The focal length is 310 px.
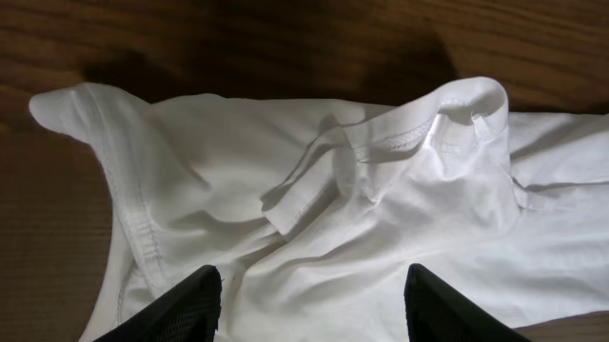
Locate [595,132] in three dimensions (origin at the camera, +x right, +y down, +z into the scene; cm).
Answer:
(20.0, -2.7, 21.2)

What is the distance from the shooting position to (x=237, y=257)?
17.5cm

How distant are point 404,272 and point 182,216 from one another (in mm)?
139

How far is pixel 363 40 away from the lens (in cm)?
17.9

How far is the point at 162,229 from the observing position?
0.161m

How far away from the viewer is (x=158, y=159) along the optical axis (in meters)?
0.155

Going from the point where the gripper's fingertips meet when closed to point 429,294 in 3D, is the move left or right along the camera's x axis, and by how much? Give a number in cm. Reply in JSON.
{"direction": "right", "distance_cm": 3.1}

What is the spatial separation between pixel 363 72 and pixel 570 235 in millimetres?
200

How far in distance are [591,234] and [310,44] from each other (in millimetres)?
252

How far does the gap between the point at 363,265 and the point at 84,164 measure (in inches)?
6.31

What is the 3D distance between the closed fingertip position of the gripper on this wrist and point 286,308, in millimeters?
101

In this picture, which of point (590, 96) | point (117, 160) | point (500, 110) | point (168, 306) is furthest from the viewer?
point (590, 96)

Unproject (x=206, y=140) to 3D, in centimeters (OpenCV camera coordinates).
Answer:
(-5.2, -1.7, 16.0)

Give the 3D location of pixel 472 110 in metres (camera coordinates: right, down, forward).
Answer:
(0.098, -0.036, 0.182)

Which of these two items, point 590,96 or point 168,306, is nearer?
point 168,306

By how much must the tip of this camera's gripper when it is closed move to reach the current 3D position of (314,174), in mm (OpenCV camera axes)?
(5, -32, 78)

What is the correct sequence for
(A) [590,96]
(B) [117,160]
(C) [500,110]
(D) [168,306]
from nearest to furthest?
1. (D) [168,306]
2. (B) [117,160]
3. (C) [500,110]
4. (A) [590,96]

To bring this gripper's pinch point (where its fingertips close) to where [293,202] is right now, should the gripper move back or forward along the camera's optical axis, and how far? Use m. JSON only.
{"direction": "forward", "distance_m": 0.078}

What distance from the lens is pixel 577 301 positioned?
0.242 meters

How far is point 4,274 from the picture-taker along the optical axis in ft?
0.501

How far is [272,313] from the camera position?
0.183 meters

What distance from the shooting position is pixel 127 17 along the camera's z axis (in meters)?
0.150

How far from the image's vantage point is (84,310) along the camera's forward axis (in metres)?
0.164

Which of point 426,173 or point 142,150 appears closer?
point 142,150

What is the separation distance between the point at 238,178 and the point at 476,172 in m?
0.144

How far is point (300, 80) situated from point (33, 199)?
14.9 centimetres
